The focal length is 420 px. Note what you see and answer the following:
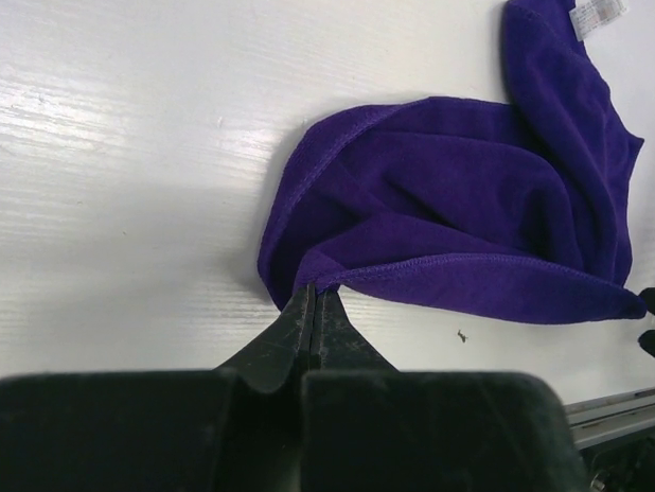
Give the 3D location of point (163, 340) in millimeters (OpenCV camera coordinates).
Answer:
(-76, 44, 192)

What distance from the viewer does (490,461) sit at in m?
0.029

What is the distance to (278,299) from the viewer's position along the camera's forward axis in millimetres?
210

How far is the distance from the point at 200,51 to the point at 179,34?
10 millimetres

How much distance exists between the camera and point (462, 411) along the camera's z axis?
0.031 m

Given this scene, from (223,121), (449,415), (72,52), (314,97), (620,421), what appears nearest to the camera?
(449,415)

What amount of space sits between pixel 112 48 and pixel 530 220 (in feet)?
0.844

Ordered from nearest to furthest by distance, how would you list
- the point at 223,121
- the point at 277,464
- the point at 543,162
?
the point at 277,464
the point at 223,121
the point at 543,162

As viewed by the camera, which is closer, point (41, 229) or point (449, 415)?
point (449, 415)

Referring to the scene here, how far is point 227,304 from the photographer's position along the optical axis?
0.204 meters

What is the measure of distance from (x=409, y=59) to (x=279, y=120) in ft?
0.298

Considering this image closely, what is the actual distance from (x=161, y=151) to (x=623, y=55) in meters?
0.376

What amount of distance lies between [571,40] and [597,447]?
37.7cm

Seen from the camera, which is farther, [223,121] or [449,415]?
[223,121]

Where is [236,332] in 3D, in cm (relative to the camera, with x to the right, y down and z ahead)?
(-4.5, 4.3, 20.9)

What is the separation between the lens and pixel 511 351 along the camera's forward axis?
1.038 feet

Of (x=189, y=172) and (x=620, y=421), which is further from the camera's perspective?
(x=620, y=421)

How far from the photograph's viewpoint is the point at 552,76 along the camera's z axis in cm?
28.5

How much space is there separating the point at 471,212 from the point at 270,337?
19.4cm

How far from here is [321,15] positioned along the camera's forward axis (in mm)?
210

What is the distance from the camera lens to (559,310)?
0.876 feet

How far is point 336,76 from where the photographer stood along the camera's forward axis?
0.716 feet

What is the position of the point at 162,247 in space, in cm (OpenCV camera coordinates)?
(-7.4, 0.1, 18.7)
